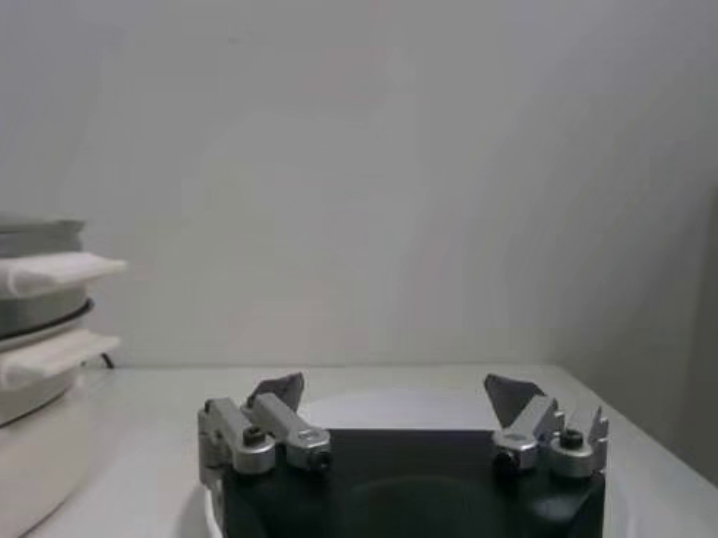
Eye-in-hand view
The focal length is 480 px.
Query: Give an estimate of the distance between the surface at (18, 62) and the surface at (78, 236). In cm, please.
Result: about 43.5 cm
Query: Give me the range from the camera to the surface at (673, 407). In cm, please.
Result: about 75.9 cm
Query: Quick one: depth of the surface at (78, 236), in cm?
Result: about 40.2 cm
Query: How far away does the surface at (452, 182) sit from the point where this was shot, in cm?
Result: about 69.8 cm
Query: distance from camera to the surface at (658, 350), in cm?
Result: about 74.6 cm
Query: Need depth of the surface at (617, 452) from the camera. In cm, please.
Result: about 47.0 cm
Query: Tell me how far into the scene the surface at (18, 62) sits, measured from the camera. In cm, please.
Result: about 66.6 cm
